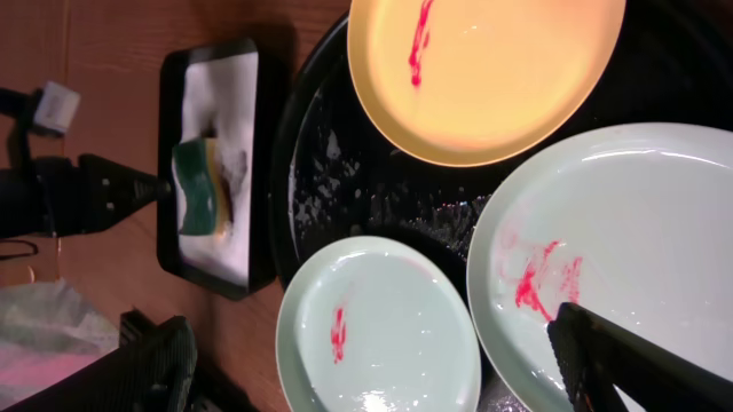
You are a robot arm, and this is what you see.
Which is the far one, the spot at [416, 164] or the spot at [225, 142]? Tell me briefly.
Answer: The spot at [225, 142], by depth.
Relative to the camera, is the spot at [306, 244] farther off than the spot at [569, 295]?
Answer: yes
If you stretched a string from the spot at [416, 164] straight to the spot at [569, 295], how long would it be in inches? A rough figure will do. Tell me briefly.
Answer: Around 6 inches.
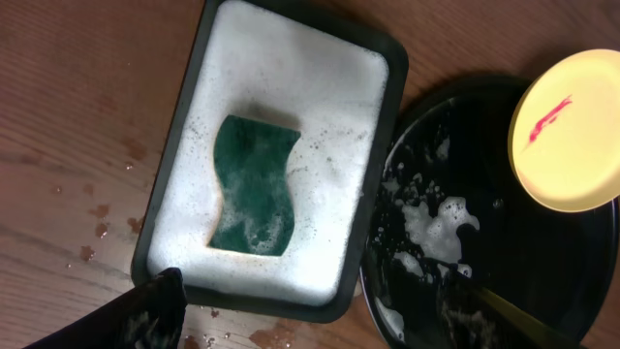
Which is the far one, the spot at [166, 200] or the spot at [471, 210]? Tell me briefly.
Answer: The spot at [471, 210], by depth.
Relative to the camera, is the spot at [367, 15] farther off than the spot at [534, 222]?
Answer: no
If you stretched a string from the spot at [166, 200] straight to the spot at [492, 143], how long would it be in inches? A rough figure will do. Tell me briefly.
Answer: Around 14 inches.
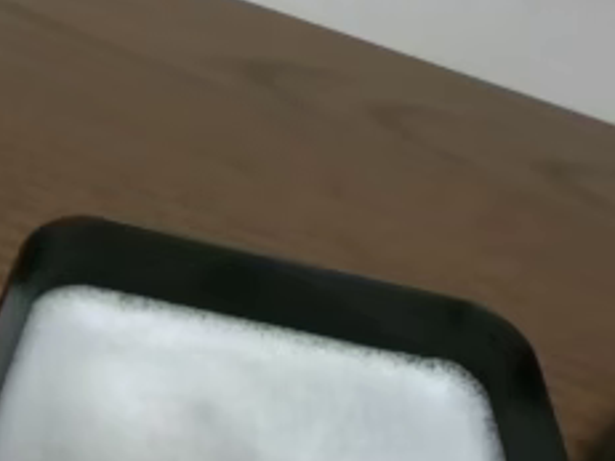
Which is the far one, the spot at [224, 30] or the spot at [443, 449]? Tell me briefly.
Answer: The spot at [224, 30], by depth.
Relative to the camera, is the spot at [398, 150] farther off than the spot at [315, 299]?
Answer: yes
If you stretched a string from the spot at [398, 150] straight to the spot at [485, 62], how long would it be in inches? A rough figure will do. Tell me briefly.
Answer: Around 6 inches.
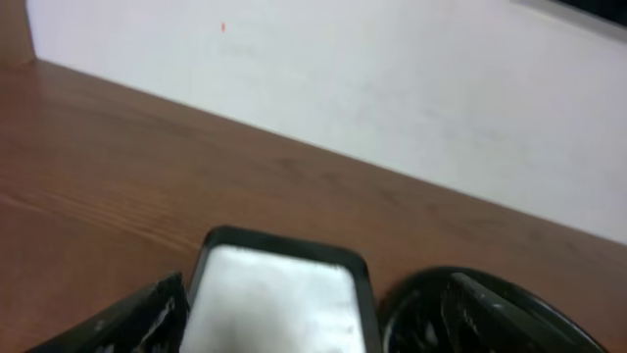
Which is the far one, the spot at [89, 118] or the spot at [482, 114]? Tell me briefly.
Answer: The spot at [482, 114], by depth.
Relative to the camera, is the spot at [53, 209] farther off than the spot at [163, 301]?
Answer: yes
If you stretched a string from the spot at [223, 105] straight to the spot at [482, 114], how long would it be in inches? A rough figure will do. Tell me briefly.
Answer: Around 20 inches.
